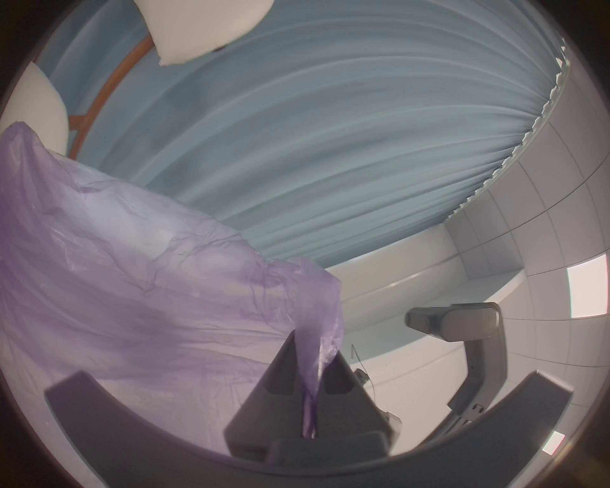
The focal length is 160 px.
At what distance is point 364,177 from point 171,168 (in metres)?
0.849

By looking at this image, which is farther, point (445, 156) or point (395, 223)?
point (395, 223)

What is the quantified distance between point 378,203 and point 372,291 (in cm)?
174.8

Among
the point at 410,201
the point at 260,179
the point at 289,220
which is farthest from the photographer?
the point at 410,201

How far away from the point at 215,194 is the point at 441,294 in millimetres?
3108

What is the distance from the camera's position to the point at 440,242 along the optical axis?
2.229m

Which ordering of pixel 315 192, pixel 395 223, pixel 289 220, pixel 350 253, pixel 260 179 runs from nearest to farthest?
pixel 260 179 < pixel 315 192 < pixel 289 220 < pixel 395 223 < pixel 350 253

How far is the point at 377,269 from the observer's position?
2.422m

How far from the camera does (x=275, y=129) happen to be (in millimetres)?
422

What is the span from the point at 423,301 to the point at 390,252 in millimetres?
966

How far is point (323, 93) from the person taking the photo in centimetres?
36.9

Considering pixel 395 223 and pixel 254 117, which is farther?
pixel 395 223

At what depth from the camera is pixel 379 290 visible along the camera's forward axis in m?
2.365

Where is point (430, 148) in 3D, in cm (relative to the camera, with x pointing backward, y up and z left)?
(-63.0, 48.4, -63.4)

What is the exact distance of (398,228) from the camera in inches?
70.62

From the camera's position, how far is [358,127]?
1.719 feet

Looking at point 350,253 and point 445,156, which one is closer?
point 445,156

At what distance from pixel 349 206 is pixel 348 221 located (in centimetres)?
22.9

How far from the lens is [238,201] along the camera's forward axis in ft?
2.147

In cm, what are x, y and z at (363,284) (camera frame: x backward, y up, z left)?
(-243.8, -62.0, -91.6)

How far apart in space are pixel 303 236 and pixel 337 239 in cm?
41.7

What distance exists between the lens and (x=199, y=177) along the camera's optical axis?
46.5cm

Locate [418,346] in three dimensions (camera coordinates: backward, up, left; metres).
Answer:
(-1.159, -0.921, -1.036)
